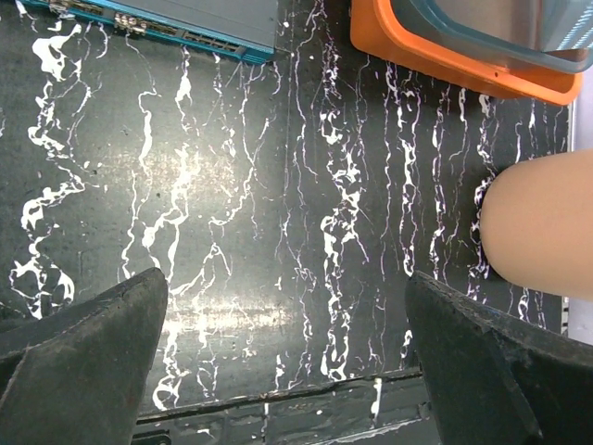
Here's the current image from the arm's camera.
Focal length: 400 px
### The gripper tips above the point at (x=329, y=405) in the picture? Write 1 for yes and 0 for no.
1

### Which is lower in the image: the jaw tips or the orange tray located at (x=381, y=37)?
the jaw tips

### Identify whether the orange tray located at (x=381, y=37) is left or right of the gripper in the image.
right

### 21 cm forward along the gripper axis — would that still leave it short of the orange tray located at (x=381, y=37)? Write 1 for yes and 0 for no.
1

